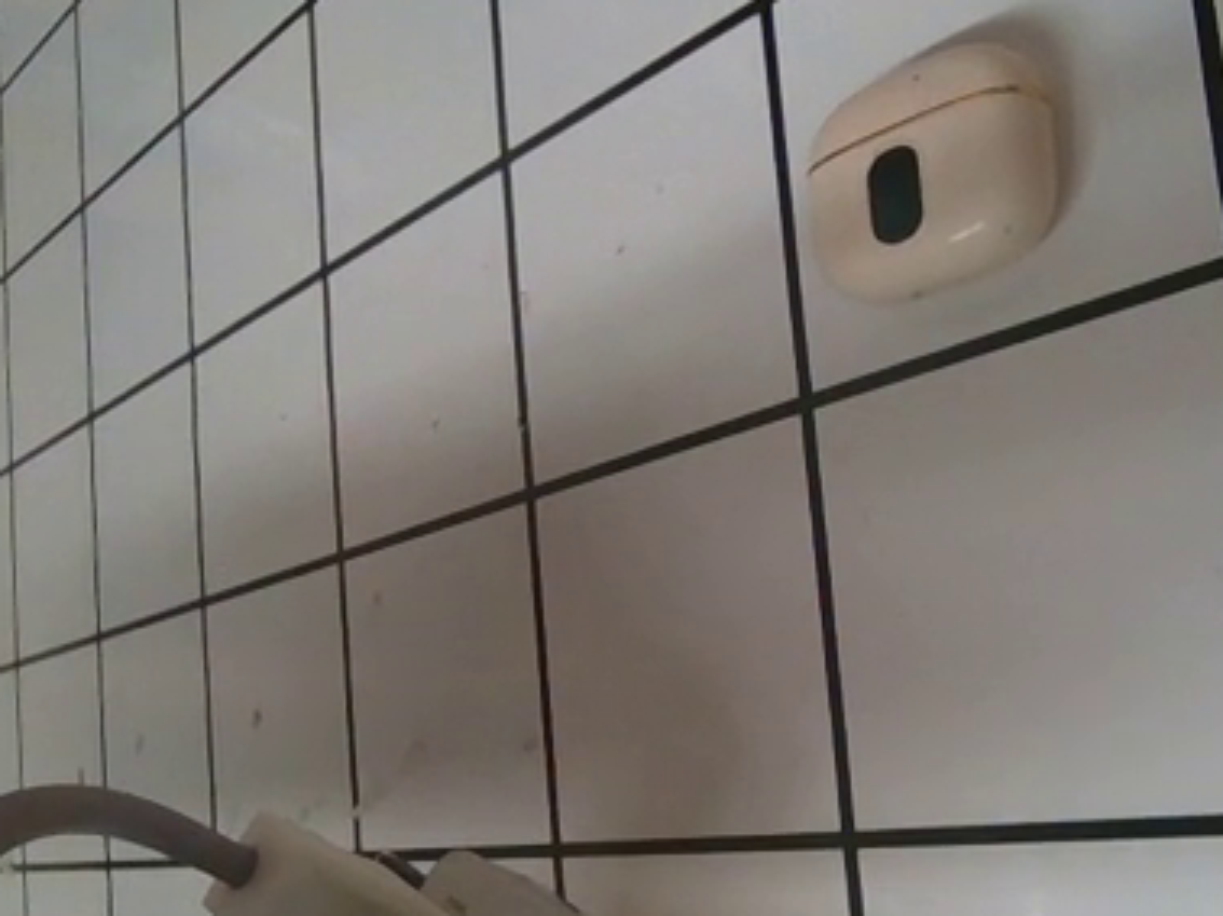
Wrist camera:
Which side of the image should the charging case at (936, 160) move toward to become horizontally centred?
left
Is the charging case at (936, 160) narrow enough to fit between gripper fingers opened all the way to 10 centimetres?
yes
